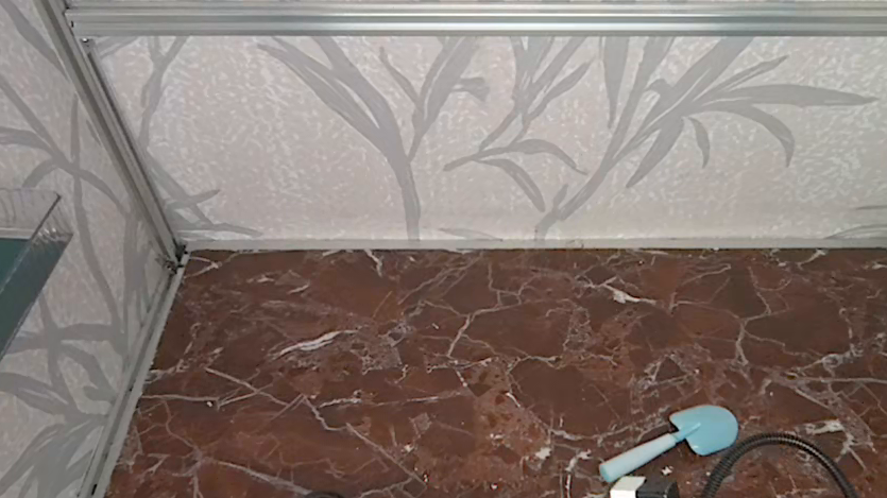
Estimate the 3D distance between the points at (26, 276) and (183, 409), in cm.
37.1
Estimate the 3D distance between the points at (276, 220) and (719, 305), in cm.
70.5
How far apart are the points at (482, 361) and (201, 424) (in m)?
0.383
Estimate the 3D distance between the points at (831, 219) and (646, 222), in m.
0.298
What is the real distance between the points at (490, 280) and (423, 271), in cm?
10.7
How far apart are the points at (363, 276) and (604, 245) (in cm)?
38.2
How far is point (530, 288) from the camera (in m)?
1.190
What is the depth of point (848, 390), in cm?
106.9
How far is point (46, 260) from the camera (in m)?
0.754
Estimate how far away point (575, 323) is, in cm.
114.5
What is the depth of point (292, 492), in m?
0.974
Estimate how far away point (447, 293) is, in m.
1.185
